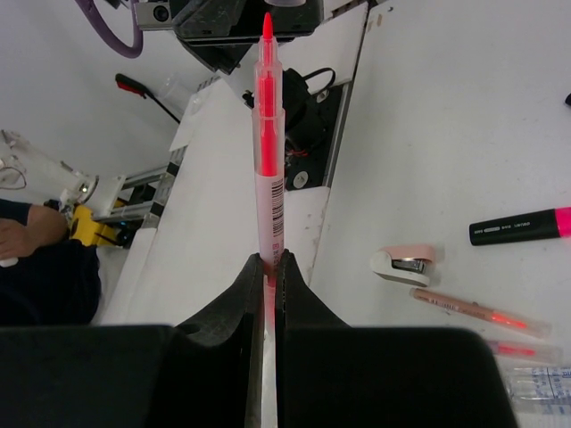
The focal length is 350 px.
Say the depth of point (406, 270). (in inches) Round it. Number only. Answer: 15
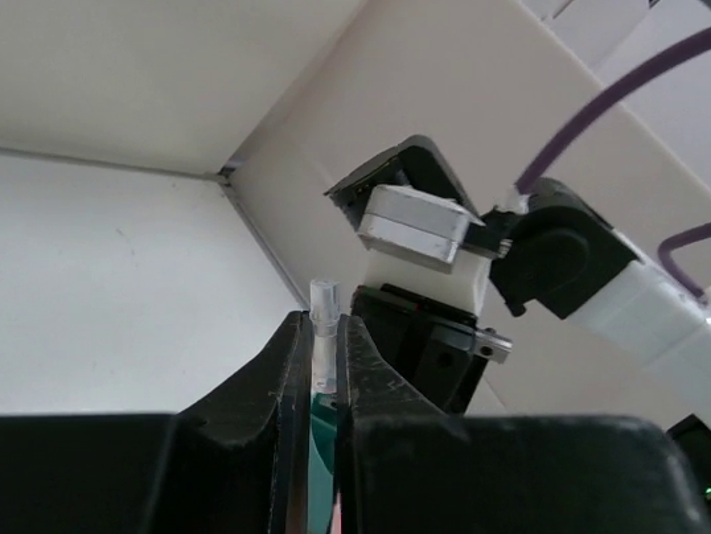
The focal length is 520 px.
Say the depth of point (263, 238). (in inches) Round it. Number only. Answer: 36
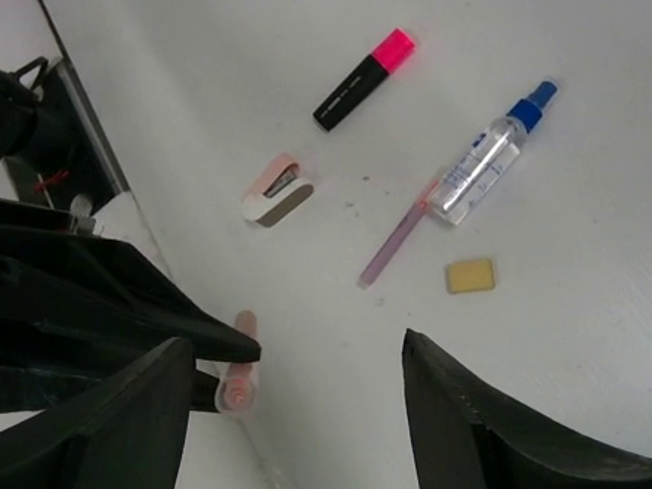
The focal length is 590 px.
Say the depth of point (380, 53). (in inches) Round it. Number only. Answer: 20
